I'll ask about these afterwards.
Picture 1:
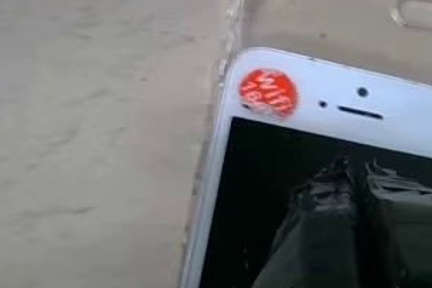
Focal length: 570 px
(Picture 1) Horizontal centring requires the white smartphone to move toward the left.
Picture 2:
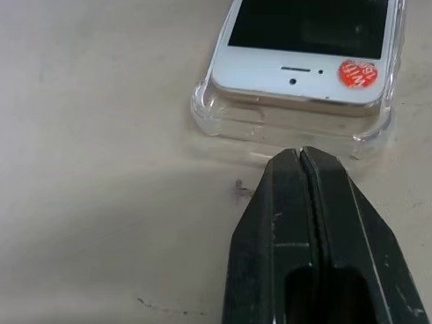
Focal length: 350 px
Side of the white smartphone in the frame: right.
